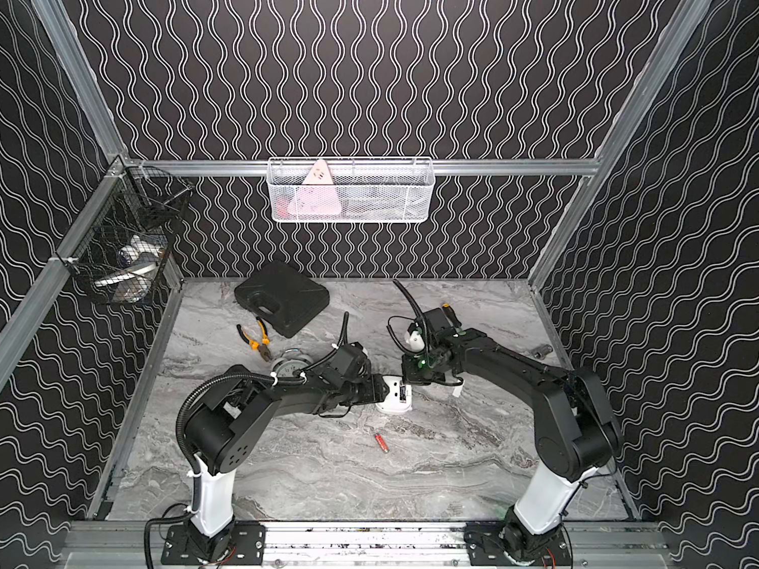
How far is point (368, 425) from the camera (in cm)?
92.4
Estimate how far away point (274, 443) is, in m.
0.895
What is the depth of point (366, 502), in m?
0.814
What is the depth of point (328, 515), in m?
0.800
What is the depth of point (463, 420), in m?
0.935
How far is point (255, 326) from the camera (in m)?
1.117
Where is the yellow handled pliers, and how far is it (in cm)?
(263, 348), 105.5 cm
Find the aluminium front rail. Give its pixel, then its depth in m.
(291, 548), 0.770 m
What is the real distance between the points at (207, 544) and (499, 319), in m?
0.949
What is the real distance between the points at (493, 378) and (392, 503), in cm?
38.6
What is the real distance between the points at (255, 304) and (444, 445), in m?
0.648
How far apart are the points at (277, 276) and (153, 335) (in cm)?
41.5
